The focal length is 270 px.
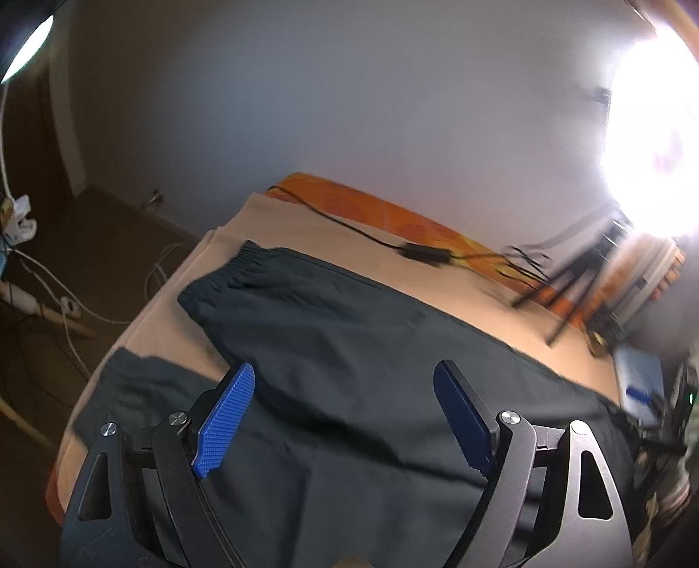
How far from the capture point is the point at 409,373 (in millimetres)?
245

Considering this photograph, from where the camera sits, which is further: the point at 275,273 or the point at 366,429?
the point at 275,273

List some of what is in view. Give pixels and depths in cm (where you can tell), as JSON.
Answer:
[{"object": "elastic waistband", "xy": [245, 262], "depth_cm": 29.2}, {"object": "fabric", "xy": [144, 385], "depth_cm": 17.2}, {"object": "beige blanket", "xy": [306, 236], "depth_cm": 34.7}, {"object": "floor", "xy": [109, 251]}]

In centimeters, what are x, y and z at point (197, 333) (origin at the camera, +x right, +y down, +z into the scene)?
(-14.6, 4.2, 23.7)

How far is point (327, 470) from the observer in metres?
0.181

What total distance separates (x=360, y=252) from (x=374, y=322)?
0.111 m

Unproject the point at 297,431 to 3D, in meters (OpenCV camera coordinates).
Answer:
(-0.038, 0.114, 0.196)

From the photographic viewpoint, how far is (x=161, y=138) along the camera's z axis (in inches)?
19.27

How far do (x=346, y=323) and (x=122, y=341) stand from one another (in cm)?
23.9

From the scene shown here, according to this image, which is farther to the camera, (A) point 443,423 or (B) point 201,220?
(B) point 201,220

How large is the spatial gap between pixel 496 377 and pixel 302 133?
1.521 feet

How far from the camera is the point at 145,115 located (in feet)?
1.472

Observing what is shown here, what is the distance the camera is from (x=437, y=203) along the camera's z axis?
0.406 meters

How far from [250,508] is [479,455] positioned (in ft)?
0.591

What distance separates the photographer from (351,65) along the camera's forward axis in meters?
0.291

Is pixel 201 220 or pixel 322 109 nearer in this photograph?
pixel 322 109

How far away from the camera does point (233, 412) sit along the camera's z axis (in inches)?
3.38

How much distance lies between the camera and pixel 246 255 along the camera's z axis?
0.301 meters
